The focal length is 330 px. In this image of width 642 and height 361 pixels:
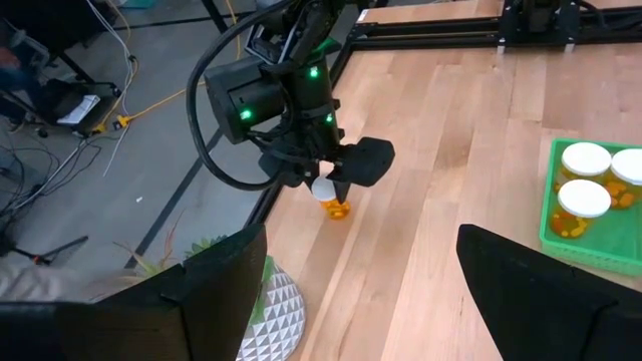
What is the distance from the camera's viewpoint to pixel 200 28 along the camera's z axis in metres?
3.36

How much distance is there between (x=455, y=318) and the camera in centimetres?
37.9

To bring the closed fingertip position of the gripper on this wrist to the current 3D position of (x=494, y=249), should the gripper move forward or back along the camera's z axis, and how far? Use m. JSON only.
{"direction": "back", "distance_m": 0.027}

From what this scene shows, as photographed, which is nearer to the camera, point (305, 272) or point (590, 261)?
point (590, 261)

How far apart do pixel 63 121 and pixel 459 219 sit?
10.982ft

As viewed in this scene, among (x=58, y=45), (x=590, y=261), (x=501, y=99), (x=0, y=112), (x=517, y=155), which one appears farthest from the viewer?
(x=58, y=45)

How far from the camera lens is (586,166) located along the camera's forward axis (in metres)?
0.37

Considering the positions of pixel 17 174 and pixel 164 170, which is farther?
pixel 17 174

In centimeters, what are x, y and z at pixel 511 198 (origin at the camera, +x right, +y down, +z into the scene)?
(25.9, 2.0, 44.6)

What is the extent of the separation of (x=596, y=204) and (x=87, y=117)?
11.065 ft

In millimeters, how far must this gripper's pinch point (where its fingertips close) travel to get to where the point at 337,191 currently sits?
334

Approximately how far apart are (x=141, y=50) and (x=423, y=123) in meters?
3.82

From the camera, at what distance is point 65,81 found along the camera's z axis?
284.9 cm

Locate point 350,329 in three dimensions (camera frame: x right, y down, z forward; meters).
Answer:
(0.033, 0.183, 0.405)

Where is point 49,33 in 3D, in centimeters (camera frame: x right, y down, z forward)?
(-280.3, -153.4, 328.5)

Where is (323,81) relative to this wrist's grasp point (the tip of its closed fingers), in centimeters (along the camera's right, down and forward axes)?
(-1.1, -12.6, 23.2)

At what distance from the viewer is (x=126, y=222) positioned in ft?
6.48

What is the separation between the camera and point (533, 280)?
6.8 centimetres

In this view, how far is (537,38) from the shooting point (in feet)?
1.91

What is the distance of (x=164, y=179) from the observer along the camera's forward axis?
211.0 centimetres

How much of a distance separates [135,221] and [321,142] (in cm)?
197.0

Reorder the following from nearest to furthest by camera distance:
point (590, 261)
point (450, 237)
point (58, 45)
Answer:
1. point (590, 261)
2. point (450, 237)
3. point (58, 45)

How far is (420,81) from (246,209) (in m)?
1.33

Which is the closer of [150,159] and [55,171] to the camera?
[150,159]

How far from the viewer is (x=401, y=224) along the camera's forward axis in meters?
0.47

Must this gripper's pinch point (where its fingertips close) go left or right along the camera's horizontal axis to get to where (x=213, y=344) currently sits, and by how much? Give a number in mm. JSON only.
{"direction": "left", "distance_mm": 36}

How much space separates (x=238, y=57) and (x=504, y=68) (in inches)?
101.00
